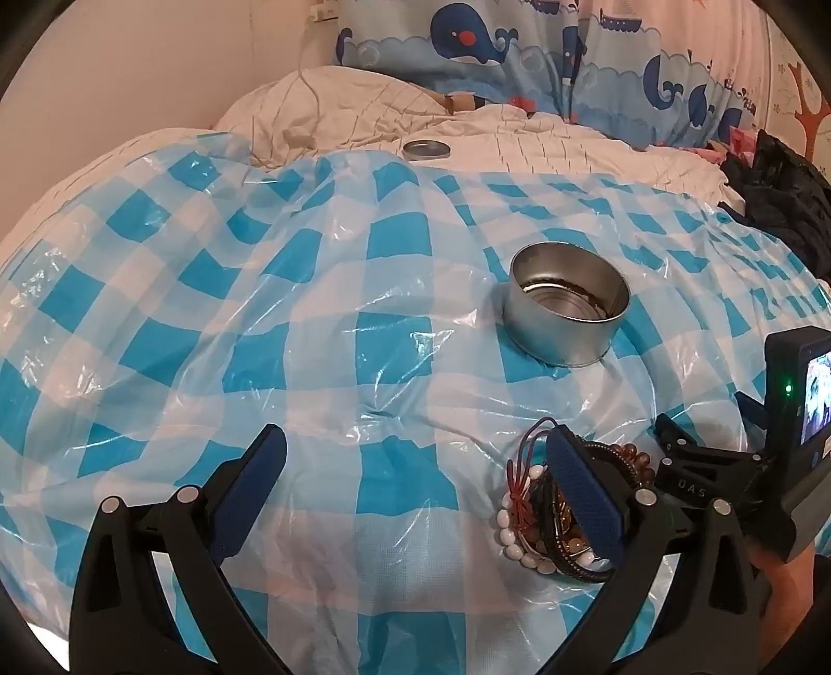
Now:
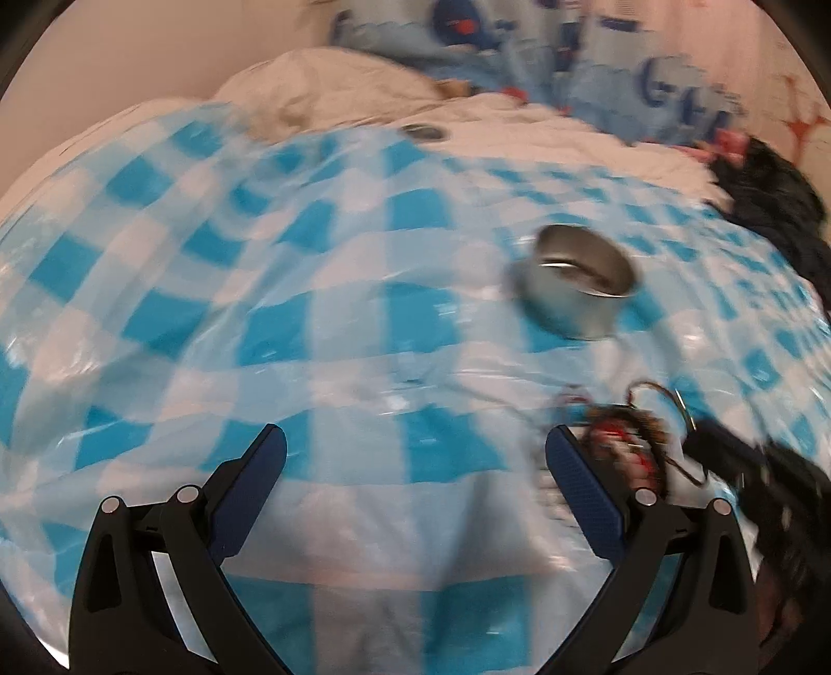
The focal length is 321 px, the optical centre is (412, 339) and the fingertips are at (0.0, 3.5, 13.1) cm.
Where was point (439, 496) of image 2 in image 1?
[382, 528]
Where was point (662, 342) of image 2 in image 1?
[656, 369]
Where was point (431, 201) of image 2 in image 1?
[415, 225]
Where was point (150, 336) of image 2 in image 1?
[145, 364]
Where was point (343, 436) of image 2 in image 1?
[305, 464]
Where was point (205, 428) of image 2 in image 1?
[191, 449]
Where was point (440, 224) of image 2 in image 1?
[421, 249]
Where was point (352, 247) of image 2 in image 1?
[333, 276]
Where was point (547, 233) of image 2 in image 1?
[530, 253]
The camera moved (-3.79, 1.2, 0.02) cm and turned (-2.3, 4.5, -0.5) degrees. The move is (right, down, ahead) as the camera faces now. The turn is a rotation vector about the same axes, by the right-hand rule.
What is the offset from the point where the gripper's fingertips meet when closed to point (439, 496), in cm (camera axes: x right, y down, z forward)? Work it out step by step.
In image 1: (382, 528)
Lens distortion: too large to triangulate
Depth by eye ≈ 13.8 cm
Right of the camera ≈ 1.2 cm
Down from the camera ≈ 7.4 cm
Offset = (right, down, depth) - fingertips = (1.2, 7.4, 13.8) - (0.0, 3.5, 13.1) = (1.2, 3.9, 0.7) cm
Between the fingers? no
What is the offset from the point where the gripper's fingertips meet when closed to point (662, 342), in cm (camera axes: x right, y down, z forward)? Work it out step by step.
In image 1: (656, 369)
Lens distortion: too large to triangulate
Depth by eye ≈ 22.6 cm
Right of the camera ≈ 22.6 cm
Down from the camera ≈ 0.3 cm
Offset = (right, down, depth) - fingertips = (22.6, 0.3, 22.6) - (0.0, 3.5, 13.1) = (22.6, -3.2, 9.5) cm
Between the fingers? no
